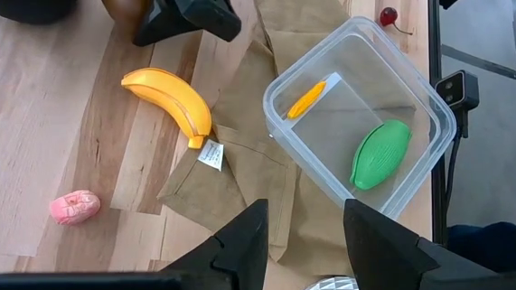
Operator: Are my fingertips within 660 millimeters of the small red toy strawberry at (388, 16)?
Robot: Yep.
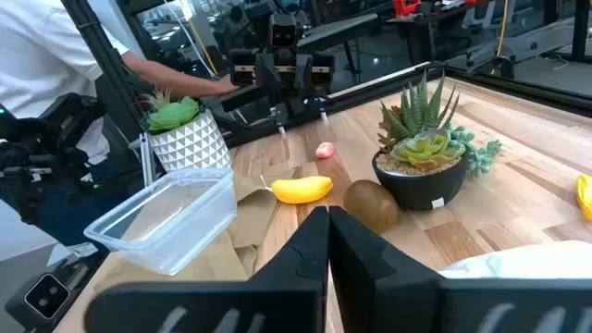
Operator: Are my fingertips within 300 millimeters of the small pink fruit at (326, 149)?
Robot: Nope.
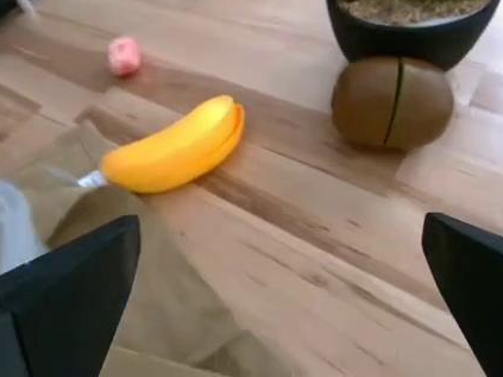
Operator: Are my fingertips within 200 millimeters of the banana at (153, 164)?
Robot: Yep.
